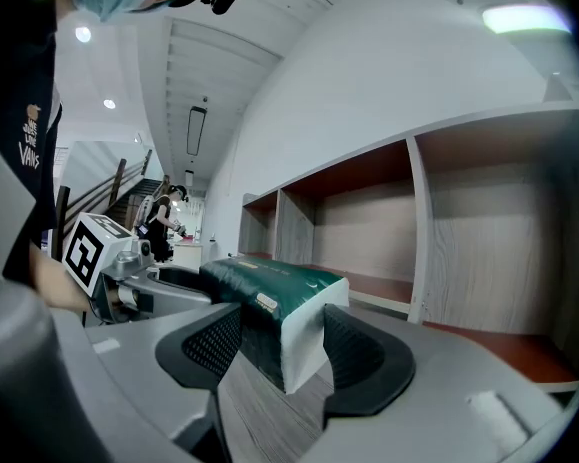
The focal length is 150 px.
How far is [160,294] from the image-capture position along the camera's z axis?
0.107 m

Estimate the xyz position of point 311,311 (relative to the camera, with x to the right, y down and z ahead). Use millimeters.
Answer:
(14, 49, 86)

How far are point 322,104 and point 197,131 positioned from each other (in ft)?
6.805

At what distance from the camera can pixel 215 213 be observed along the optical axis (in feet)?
6.825

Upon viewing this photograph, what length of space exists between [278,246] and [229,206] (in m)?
1.196

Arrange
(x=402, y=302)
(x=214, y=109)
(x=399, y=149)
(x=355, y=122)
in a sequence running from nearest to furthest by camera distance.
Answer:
1. (x=402, y=302)
2. (x=399, y=149)
3. (x=355, y=122)
4. (x=214, y=109)

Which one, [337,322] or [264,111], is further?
[264,111]

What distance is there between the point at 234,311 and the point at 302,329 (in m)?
0.043

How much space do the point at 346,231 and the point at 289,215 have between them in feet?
0.504

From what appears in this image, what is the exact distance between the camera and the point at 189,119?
56.68 inches

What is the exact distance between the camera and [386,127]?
11.26 inches

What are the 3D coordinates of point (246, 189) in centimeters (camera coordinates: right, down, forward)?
(-30.6, -30.1, 103.4)

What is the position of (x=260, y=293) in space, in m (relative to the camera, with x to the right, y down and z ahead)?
(-0.018, 0.040, 0.091)

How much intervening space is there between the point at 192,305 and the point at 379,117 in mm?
511

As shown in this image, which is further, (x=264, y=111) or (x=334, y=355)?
(x=264, y=111)

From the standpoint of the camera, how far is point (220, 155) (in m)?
2.762

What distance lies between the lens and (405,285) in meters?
0.214

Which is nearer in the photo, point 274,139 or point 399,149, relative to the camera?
point 399,149

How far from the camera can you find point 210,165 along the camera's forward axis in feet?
10.435

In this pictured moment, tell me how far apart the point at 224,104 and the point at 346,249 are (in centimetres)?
239.9

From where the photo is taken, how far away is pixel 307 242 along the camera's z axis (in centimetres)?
43.8

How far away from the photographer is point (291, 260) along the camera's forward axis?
40.4 cm

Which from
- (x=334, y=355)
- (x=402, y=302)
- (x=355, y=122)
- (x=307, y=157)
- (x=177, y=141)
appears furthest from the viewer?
(x=177, y=141)
